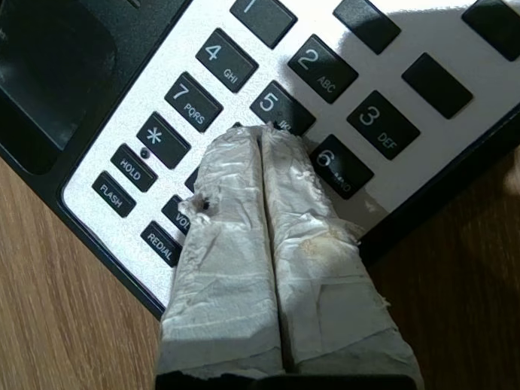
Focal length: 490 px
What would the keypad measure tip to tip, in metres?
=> 0.015
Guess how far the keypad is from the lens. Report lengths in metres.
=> 0.122
